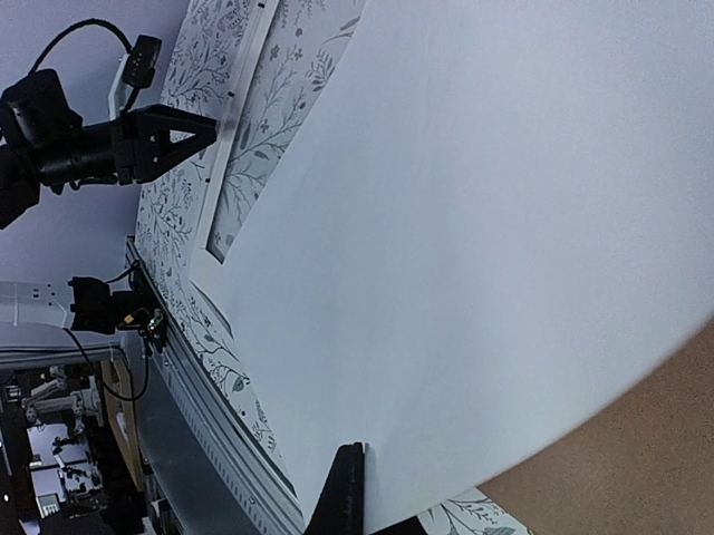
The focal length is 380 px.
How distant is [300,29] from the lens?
0.305 metres

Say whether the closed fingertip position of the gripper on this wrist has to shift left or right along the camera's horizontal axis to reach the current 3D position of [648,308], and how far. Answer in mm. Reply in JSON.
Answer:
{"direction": "right", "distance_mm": 120}

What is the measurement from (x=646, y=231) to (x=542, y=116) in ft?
0.237

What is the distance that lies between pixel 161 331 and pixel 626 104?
2.065 feet

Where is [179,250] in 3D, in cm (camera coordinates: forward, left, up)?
(49.6, 25.4, 2.1)

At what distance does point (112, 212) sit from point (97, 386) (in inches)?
35.92

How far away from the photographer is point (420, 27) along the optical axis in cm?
20.9

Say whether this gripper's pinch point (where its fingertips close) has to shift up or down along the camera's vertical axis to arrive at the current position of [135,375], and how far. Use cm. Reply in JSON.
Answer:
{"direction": "down", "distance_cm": 19.7}

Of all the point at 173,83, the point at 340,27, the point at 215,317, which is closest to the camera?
the point at 340,27

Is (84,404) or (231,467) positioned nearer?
(231,467)

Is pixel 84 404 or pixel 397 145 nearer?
pixel 397 145

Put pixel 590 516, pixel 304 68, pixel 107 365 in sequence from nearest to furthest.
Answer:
pixel 590 516 → pixel 304 68 → pixel 107 365

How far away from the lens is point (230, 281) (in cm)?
38.3

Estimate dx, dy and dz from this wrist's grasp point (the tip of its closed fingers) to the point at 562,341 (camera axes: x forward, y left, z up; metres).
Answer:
(0.061, -0.091, 0.018)

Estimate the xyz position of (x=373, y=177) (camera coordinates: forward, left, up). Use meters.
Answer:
(0.236, -0.009, 0.055)

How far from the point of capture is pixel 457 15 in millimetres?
191

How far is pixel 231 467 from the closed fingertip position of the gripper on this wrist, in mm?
418

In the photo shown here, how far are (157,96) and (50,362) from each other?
2.154 feet

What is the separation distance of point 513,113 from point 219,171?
33.6cm

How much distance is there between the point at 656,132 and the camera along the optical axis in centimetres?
12.1

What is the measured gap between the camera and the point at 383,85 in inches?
9.06

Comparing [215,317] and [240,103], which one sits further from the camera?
[215,317]

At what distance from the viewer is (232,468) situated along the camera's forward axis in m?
0.416

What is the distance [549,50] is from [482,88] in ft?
0.139

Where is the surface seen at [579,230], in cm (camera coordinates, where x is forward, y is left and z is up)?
(14.9, -9.7, 1.6)

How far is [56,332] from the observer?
2.219 ft

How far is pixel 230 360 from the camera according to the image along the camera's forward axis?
39.5 cm
